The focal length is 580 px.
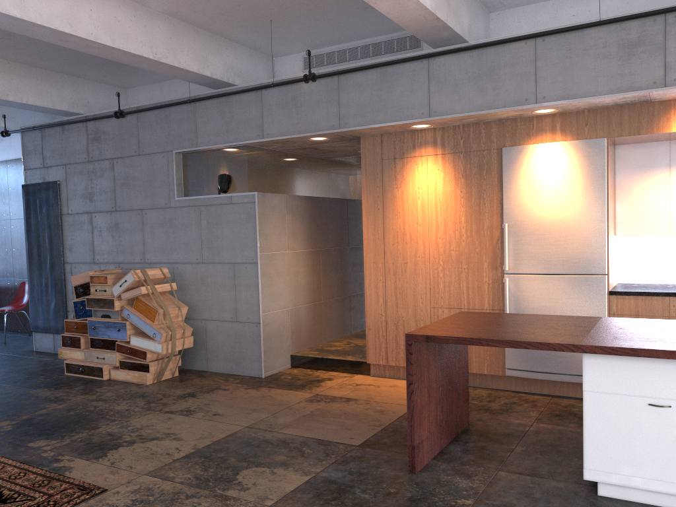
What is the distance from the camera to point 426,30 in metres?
5.33

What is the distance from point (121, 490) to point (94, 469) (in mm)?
506

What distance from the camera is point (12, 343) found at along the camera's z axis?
956 cm

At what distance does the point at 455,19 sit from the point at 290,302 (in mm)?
3737

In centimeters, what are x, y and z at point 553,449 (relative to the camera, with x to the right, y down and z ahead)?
(141, 136, 433)

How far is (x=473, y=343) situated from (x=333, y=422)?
1907 mm

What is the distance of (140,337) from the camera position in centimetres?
667

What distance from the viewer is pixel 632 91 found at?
15.6 feet

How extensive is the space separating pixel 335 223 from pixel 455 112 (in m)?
3.10

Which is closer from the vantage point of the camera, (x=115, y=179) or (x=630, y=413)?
(x=630, y=413)

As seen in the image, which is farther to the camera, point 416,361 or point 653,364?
point 416,361

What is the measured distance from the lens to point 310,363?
7.11 meters

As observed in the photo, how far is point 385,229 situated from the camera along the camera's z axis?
21.1 ft

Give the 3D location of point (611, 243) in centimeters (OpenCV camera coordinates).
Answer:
(237, -22, 556)

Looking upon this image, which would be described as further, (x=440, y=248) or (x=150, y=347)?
(x=150, y=347)

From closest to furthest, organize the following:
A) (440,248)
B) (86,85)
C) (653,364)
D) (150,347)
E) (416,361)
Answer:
(653,364), (416,361), (440,248), (150,347), (86,85)

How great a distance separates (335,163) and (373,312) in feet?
9.42

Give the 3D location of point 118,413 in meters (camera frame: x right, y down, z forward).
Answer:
(-2.32, 1.40, 5.55)

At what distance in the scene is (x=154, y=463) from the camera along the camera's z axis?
169 inches

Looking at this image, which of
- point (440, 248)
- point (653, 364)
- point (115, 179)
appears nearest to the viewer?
point (653, 364)

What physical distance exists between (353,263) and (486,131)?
11.1ft

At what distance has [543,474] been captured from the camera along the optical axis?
12.8 feet

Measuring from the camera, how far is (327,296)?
8.01m
